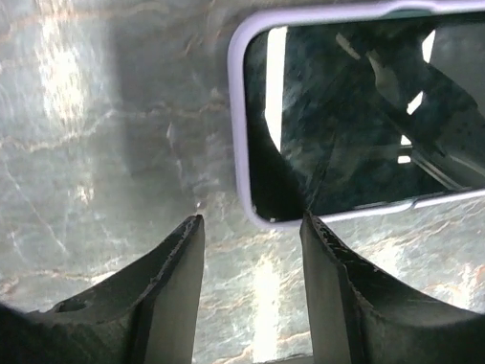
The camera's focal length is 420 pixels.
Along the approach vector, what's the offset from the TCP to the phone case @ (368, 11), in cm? around 4.2 centimeters
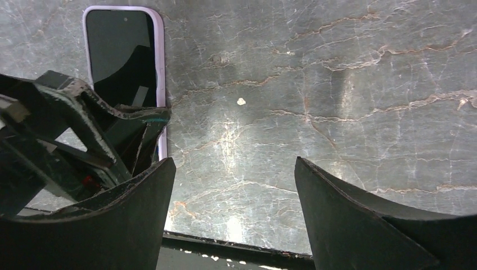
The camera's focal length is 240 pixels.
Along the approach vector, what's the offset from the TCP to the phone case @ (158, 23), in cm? around 12.5 centimeters
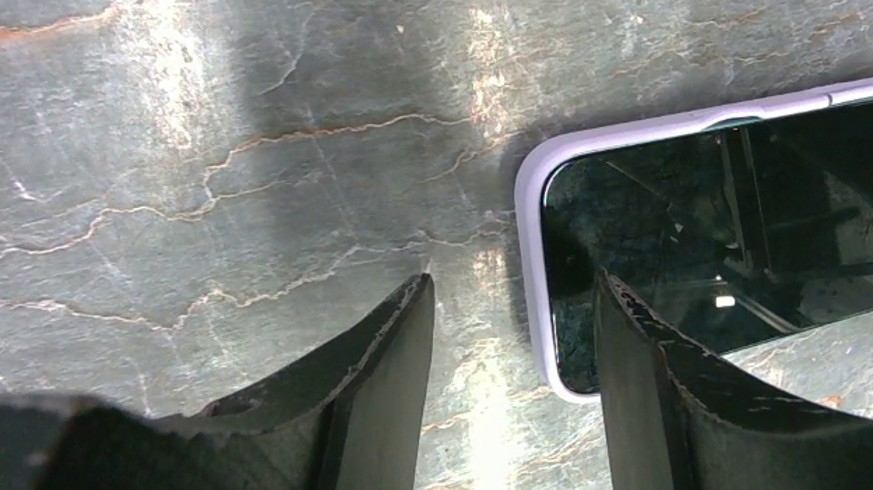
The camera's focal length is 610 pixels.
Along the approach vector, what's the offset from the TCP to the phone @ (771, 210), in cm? around 2.8 centimeters
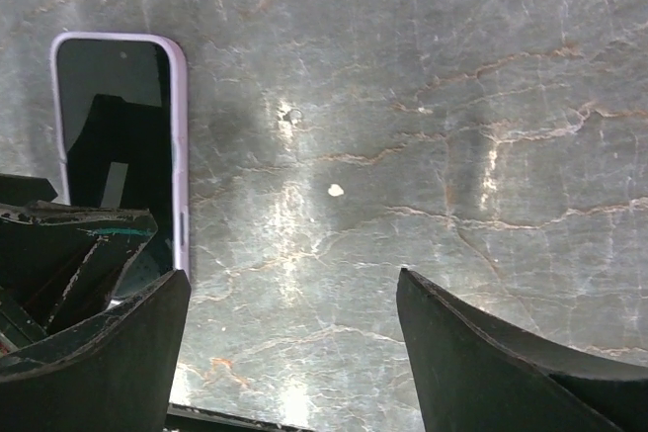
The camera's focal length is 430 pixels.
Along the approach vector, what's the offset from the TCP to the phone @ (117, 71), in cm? around 12.8 centimeters
